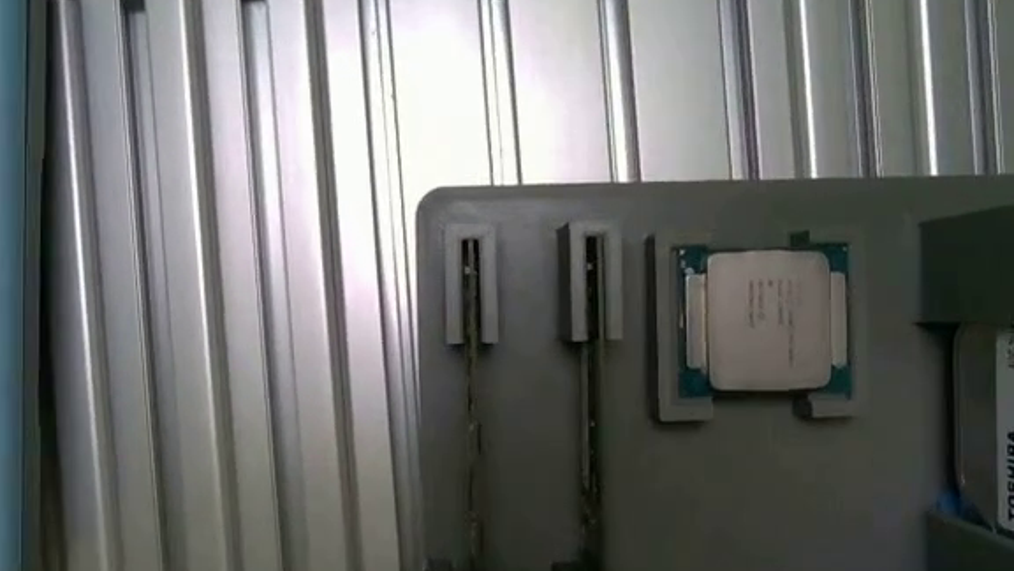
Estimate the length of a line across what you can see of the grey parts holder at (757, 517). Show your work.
Real size: about 17.0 cm
Opposite edges: (419, 453), (946, 442)
Size in pixels = sqrt((946 - 419)^2 + (453 - 442)^2) = 527 px
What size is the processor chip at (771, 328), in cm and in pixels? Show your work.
Real size: about 4.2 cm
Opposite edges: (771, 251), (771, 390)
Size in pixels = 390 - 251 = 139 px
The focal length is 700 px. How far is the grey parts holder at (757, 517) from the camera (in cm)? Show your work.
Distance from the camera = focal length * real size / size in pixels = 700 * 17.0 / 527 = 22.6 cm
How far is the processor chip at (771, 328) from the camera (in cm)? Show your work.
Distance from the camera = focal length * real size / size in pixels = 700 * 4.2 / 139 = 21.2 cm
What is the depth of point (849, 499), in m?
0.221
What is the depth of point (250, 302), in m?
0.234
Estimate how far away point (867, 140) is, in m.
0.231
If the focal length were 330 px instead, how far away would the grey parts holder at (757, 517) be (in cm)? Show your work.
Distance from the camera = focal length * real size / size in pixels = 330 * 17.0 / 527 = 10.6 cm
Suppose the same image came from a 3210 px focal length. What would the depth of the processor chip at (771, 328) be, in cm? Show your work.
Distance from the camera = focal length * real size / size in pixels = 3210 * 4.2 / 139 = 97.0 cm
